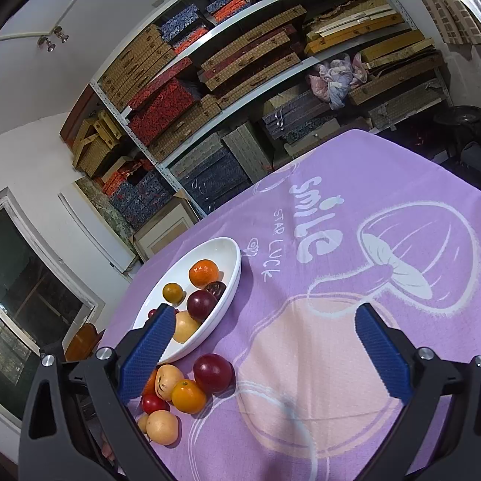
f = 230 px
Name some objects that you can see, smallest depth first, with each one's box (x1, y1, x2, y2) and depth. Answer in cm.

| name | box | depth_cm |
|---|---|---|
| orange fruit | [171, 379, 207, 414] | 17.8 |
| small red fruit | [193, 353, 233, 393] | 18.6 |
| yellow round fruit | [155, 364, 184, 401] | 21.5 |
| yellow round fruit | [173, 311, 201, 344] | 25.9 |
| orange fruit | [189, 259, 219, 289] | 33.3 |
| yellow round fruit | [162, 283, 184, 304] | 37.1 |
| white oval bowl | [132, 237, 241, 364] | 39.0 |
| red patterned box | [128, 57, 192, 110] | 93.5 |
| brown woven box | [218, 53, 301, 109] | 94.6 |
| brown woven box | [149, 95, 221, 162] | 111.7 |
| brown woven box | [78, 137, 111, 177] | 127.6 |

